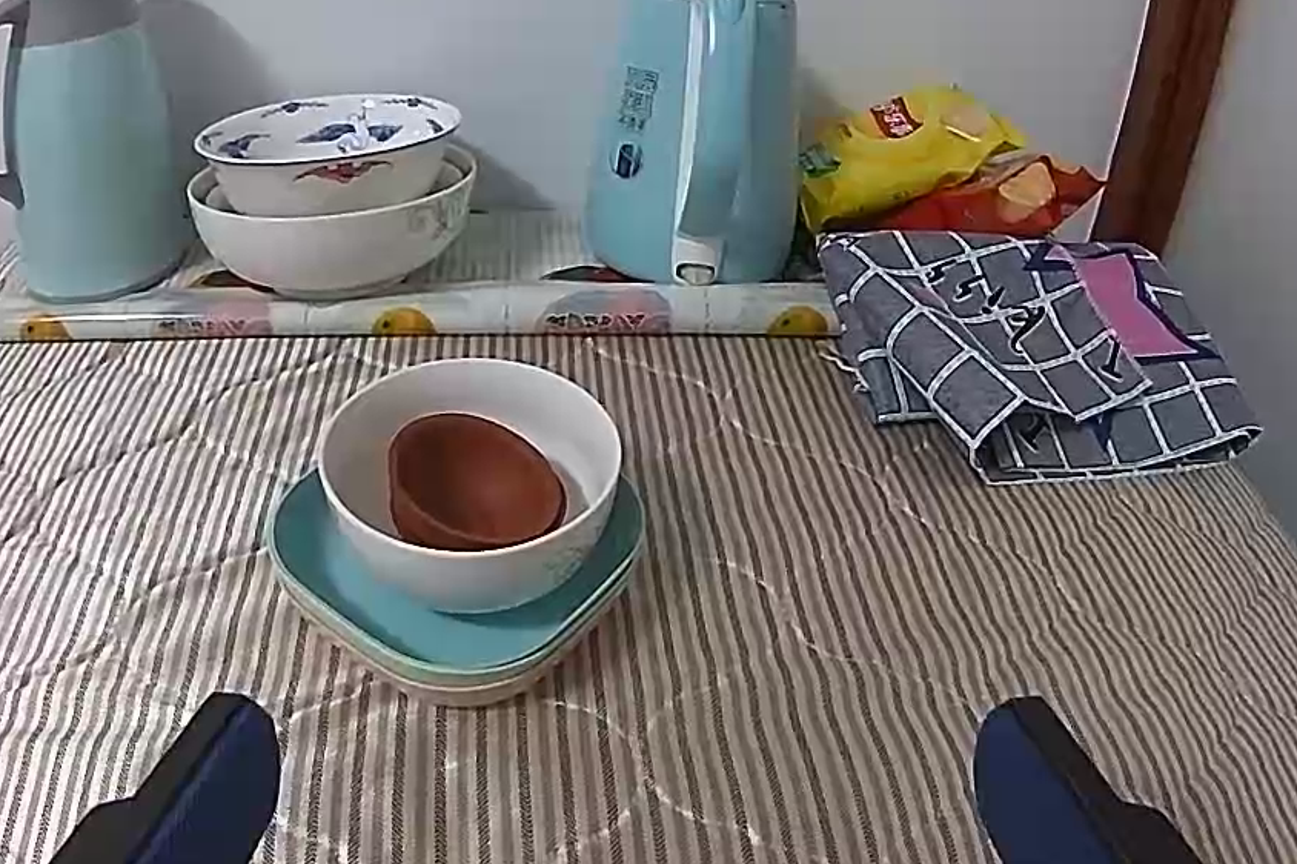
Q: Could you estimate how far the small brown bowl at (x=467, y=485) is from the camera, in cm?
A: approximately 39.0 cm
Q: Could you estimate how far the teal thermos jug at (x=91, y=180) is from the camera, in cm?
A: approximately 53.2 cm
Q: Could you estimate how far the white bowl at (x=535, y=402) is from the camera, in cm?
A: approximately 41.5 cm
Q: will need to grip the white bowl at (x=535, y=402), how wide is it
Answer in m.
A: approximately 0.118 m
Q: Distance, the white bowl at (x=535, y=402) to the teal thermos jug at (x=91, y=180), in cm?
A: approximately 36.9 cm
